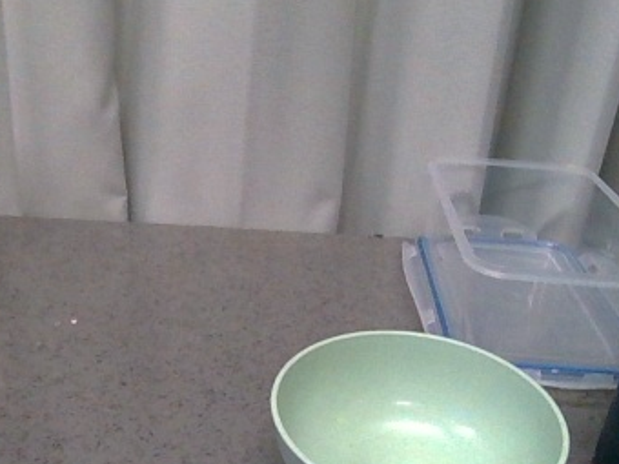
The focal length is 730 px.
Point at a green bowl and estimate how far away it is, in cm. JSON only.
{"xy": [425, 444], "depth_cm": 39.5}
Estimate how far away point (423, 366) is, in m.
0.402
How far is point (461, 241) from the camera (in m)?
0.477
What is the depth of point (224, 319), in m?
0.533
